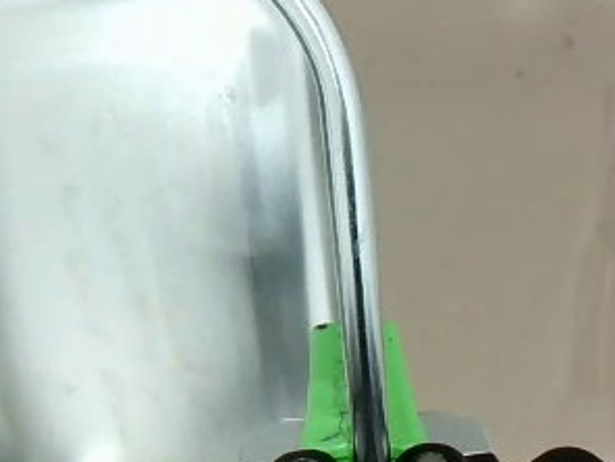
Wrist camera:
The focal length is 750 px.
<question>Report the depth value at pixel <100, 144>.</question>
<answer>210 mm or so.</answer>
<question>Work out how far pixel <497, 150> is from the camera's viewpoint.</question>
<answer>Estimated at 336 mm.</answer>
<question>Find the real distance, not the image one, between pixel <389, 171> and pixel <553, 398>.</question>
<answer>The distance is about 146 mm.</answer>
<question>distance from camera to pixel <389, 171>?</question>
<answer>I'd estimate 348 mm.</answer>
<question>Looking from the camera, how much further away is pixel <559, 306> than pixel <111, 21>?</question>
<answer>Roughly 159 mm.</answer>
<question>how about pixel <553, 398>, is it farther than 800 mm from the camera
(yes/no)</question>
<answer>no</answer>
